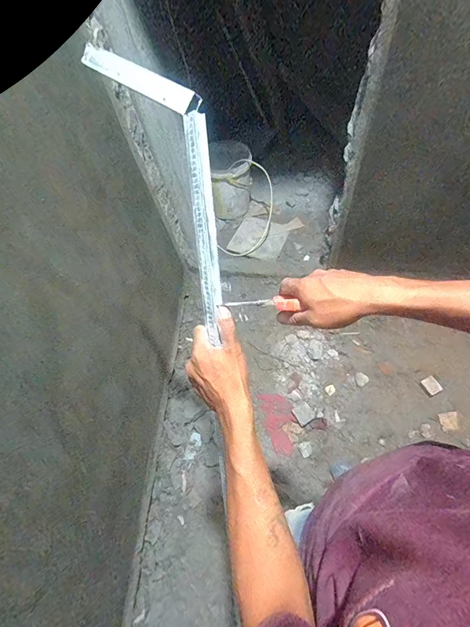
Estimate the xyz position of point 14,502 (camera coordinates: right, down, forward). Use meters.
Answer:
(-0.434, 0.373, 0.628)

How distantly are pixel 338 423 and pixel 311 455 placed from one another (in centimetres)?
17.9

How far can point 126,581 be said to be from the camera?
1.122m

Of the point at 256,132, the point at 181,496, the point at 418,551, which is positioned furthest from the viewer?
the point at 256,132

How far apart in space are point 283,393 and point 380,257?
2.454ft

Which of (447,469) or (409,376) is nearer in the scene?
(447,469)

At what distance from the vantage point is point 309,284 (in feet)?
1.260

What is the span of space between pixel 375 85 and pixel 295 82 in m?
1.258

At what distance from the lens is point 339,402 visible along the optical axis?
1422 mm

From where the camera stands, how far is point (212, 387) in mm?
409

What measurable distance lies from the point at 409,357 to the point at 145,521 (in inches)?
52.35

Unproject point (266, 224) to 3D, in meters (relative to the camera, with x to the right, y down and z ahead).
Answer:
(0.218, -0.605, 2.172)

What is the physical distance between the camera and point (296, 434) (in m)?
1.381

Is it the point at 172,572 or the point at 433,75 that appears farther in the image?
the point at 172,572

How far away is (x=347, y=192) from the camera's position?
4.086 ft

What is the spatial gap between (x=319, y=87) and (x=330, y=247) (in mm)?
1063

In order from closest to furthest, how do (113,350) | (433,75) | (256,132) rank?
(433,75), (113,350), (256,132)

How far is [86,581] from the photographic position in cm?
106.6

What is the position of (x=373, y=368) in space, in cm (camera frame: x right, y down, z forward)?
(64.8, 25.9, 149.3)

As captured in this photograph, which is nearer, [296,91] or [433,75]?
[433,75]

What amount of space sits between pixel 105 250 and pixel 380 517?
0.944 metres

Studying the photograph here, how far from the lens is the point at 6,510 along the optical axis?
602mm

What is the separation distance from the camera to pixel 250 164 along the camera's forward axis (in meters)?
1.955
